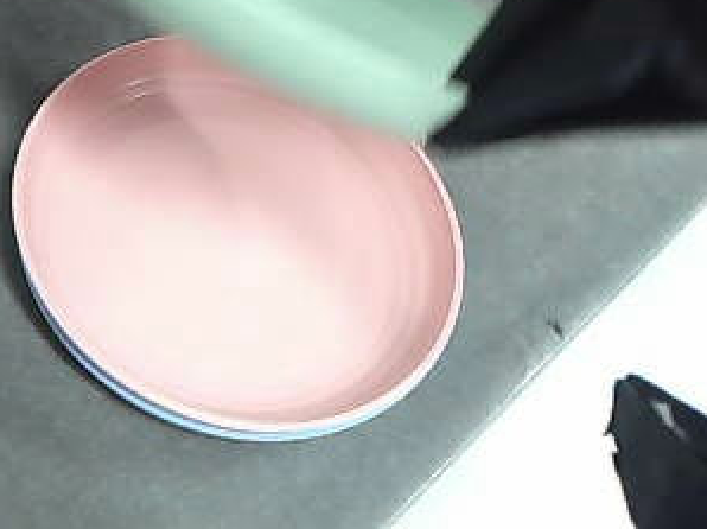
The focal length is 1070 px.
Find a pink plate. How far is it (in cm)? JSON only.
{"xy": [238, 250], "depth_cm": 48.1}
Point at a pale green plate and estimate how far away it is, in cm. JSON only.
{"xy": [250, 13], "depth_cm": 34.7}
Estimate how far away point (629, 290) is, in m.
0.535
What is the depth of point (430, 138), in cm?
33.4
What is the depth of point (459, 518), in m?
0.447
